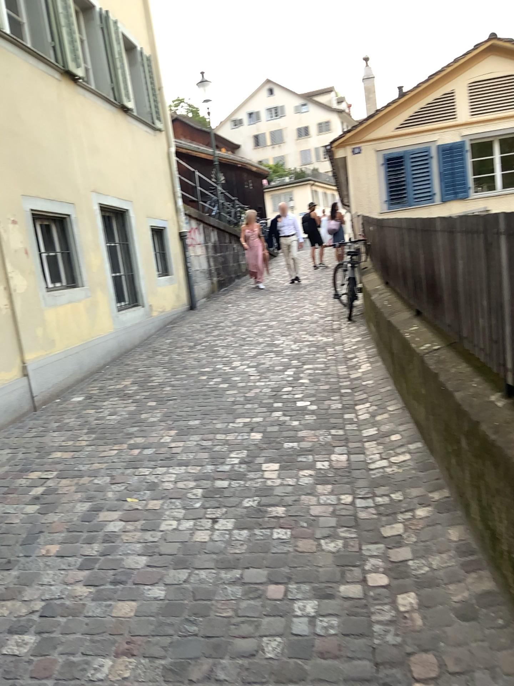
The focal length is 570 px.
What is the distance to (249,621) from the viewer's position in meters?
2.09

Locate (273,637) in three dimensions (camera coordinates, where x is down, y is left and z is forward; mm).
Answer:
(1039, -53, 2002)

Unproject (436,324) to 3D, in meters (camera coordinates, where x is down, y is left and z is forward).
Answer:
(-0.09, -0.98, 3.14)

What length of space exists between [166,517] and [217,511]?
259 mm

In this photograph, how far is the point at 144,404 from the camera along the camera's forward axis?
4.80 m

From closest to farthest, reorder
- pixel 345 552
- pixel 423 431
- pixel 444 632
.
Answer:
1. pixel 444 632
2. pixel 345 552
3. pixel 423 431

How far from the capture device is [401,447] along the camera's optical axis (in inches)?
130

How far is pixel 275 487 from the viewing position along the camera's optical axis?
3098mm

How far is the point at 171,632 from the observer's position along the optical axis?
6.80 feet

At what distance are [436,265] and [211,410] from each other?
2215mm

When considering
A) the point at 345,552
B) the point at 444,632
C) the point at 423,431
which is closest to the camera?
the point at 444,632

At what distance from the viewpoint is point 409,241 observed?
3.63m

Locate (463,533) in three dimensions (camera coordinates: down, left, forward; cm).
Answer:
(80, -85, 237)

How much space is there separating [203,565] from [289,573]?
1.25 feet

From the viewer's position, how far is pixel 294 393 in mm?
4660

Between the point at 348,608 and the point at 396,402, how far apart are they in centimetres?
214

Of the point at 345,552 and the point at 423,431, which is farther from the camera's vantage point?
the point at 423,431

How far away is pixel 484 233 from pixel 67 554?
227cm

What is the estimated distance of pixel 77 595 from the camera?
2340 millimetres

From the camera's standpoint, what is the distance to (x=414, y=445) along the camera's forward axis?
3283 mm

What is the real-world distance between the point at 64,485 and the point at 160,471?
1.87 ft
